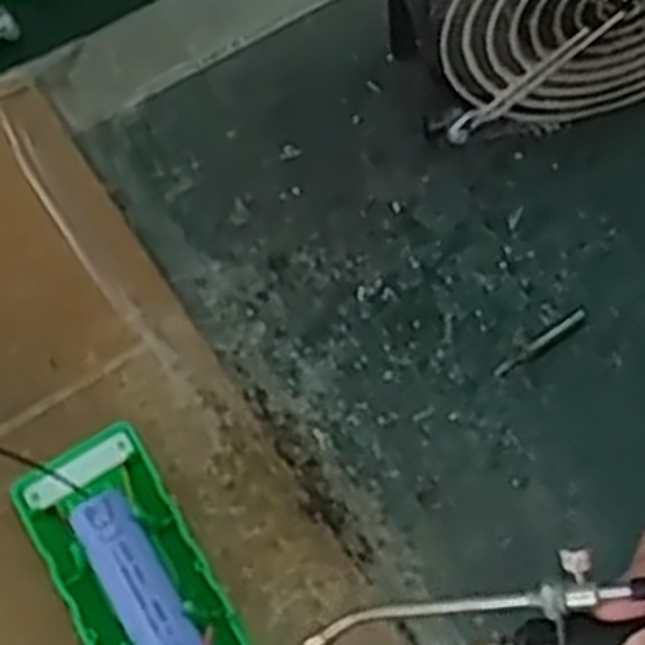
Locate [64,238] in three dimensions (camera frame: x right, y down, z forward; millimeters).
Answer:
(-93, -32, 444)

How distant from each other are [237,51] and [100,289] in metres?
0.114

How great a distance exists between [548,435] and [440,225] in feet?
0.296

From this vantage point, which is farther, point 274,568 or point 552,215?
point 552,215

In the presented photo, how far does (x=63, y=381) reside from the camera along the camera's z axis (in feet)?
1.399

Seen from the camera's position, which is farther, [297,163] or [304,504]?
[297,163]

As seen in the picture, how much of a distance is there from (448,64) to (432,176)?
6.1 cm

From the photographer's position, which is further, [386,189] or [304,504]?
[386,189]

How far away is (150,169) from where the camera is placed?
0.461 meters

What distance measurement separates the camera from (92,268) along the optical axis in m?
0.440

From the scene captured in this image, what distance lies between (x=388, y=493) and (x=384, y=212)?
0.107 meters

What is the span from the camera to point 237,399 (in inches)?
16.57

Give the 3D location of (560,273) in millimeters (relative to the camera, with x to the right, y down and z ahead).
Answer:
(90, -18, 437)

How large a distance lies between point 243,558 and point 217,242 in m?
0.118

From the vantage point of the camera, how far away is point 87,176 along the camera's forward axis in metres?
0.452

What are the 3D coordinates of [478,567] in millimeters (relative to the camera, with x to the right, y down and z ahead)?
(53, 81, 402)

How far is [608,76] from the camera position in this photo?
0.433 meters

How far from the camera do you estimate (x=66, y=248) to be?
44.3 cm

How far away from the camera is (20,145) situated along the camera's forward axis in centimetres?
45.8

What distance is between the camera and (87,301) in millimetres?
436

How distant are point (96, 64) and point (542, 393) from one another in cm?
22.0
